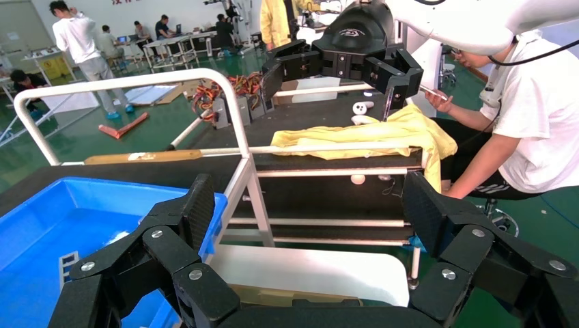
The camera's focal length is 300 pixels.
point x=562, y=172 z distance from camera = 1163 millimetres
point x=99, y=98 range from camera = 4832 millimetres
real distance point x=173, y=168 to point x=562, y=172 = 1438 millimetres
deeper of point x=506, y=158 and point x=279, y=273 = point x=506, y=158
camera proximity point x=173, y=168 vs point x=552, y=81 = point x=173, y=168
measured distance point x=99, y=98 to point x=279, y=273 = 5328 millimetres
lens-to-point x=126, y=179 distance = 771 millimetres
